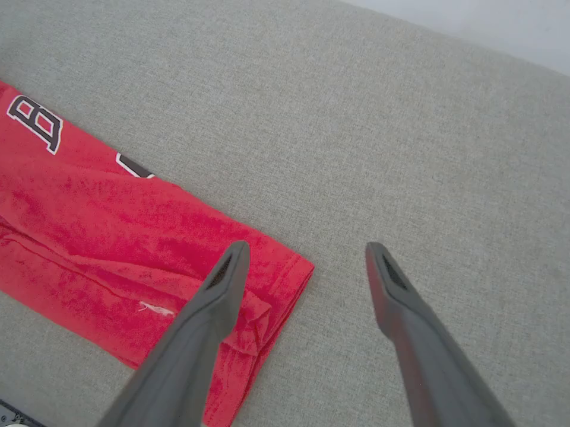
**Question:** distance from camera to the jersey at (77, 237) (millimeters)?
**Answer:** The jersey at (77, 237) sits about 230 mm away.

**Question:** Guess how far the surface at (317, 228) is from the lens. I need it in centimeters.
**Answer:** Depth: 23 cm.

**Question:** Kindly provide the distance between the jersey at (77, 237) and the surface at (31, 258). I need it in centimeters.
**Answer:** approx 4 cm

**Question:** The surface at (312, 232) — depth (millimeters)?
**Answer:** The depth is 225 mm.

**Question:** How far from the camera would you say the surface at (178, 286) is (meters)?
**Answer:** 0.21 m, roughly.

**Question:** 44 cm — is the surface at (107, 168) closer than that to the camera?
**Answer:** Yes

